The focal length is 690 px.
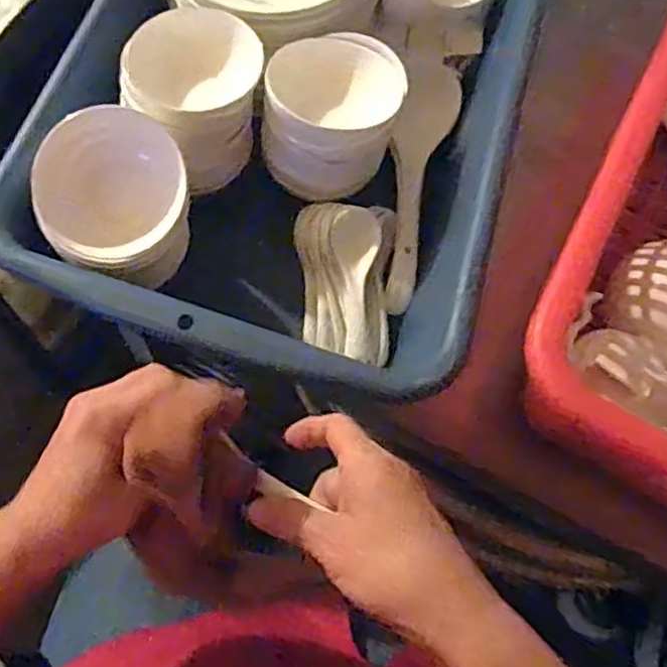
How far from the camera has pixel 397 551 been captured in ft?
1.19

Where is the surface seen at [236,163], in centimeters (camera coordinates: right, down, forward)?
(-9.4, -16.1, 62.1)

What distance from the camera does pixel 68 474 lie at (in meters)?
0.36

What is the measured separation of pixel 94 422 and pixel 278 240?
32.3 cm

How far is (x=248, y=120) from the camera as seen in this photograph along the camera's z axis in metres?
0.60

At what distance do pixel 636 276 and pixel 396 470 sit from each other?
0.35 metres

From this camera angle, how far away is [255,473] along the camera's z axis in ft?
1.32

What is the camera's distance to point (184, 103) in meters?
0.57

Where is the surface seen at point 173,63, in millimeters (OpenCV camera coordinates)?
(-137, -230, 545)

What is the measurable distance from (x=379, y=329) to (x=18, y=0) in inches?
17.68

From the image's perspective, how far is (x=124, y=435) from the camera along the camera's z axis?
0.36 metres

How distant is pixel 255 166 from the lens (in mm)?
635

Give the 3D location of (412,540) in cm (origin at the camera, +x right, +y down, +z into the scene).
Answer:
(3.3, 9.7, 36.3)

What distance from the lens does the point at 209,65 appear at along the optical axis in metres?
0.57

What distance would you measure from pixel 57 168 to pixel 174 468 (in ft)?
0.82

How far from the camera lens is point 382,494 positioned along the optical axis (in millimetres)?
375
